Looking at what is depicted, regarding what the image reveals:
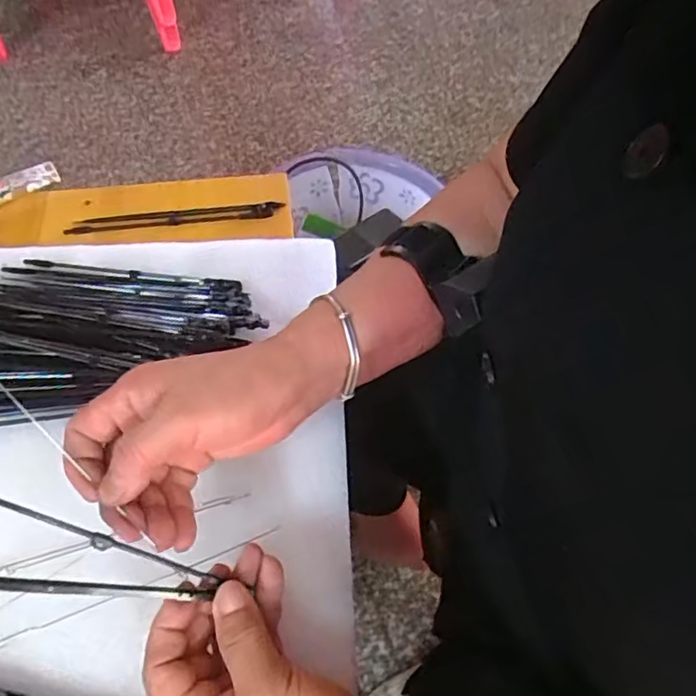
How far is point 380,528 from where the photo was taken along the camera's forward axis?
700mm

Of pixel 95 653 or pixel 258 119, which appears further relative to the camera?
pixel 258 119

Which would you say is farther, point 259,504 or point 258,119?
point 258,119

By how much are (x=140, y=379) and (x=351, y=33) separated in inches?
58.27

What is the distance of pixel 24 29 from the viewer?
1530 millimetres

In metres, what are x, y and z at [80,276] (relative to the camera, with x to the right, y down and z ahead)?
(-0.207, -0.055, 0.448)

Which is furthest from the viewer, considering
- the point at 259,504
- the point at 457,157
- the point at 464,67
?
the point at 464,67

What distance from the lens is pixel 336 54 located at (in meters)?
1.464

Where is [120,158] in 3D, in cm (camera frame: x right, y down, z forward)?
(-49.3, -41.2, 125.9)

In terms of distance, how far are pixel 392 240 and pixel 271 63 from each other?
1.273 m

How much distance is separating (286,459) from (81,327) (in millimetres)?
169

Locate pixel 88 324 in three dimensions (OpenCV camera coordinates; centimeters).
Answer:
(-17.9, -1.6, 40.1)

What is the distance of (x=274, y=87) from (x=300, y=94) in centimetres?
7.1

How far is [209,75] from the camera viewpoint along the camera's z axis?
1424 millimetres

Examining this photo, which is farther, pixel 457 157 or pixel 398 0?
pixel 398 0

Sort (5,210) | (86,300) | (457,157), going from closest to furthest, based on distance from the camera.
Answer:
1. (86,300)
2. (5,210)
3. (457,157)

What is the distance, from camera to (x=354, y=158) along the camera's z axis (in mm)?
817

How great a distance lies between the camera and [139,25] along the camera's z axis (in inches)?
61.78

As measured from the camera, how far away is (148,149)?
1.276m

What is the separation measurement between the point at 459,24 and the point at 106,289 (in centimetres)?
143.0

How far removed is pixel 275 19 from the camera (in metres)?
1.523

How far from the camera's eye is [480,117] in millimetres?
1328

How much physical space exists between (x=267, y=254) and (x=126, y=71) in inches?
49.56
